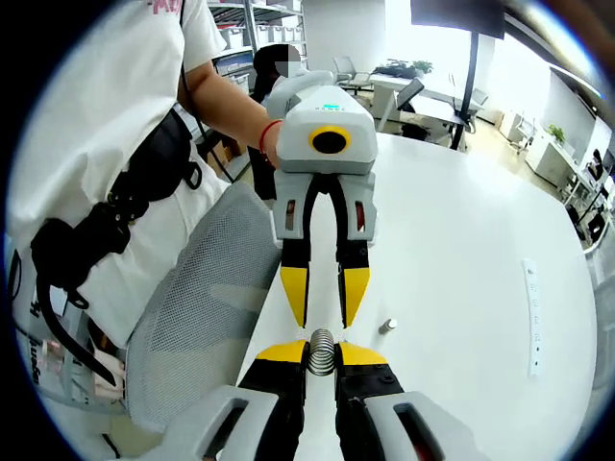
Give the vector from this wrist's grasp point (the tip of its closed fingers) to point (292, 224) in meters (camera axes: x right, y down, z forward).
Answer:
(-0.022, -0.078, 0.030)

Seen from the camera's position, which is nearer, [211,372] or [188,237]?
[188,237]

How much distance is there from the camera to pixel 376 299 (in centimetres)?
32.0

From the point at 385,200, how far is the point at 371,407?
44.5cm

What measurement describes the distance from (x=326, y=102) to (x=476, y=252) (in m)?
0.429

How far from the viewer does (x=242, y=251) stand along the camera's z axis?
1.100 ft

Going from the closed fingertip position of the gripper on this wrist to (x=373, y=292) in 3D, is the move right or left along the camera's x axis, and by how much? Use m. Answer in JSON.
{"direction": "right", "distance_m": 0.093}

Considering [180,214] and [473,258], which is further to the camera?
[473,258]

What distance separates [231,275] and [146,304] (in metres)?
0.152

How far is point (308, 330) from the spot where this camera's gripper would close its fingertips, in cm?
19.1

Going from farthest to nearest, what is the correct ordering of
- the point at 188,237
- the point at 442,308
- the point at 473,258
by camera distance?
the point at 473,258, the point at 442,308, the point at 188,237

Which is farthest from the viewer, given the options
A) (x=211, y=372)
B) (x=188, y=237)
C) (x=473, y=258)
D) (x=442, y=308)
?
(x=473, y=258)

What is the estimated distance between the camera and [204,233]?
0.283 m

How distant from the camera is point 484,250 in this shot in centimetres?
34.4

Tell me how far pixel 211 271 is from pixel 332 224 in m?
0.246

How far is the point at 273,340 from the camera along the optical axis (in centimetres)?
29.7

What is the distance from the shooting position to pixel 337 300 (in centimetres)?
32.6

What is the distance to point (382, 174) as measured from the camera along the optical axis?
49.4 cm

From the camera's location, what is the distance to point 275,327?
30.9 centimetres

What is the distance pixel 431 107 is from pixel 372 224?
2.891 feet

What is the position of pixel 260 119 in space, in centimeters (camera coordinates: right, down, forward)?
(-7.0, -16.1, 21.7)

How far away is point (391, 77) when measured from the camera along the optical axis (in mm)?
1551

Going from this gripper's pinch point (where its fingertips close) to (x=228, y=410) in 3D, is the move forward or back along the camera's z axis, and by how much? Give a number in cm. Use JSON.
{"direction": "back", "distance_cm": 8.1}

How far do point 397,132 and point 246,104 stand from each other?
2435 millimetres

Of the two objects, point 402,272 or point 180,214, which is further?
point 402,272

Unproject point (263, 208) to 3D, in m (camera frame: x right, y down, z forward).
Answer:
(-0.095, -0.067, 0.360)

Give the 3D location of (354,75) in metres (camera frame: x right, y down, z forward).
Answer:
(0.627, -2.784, 2.429)
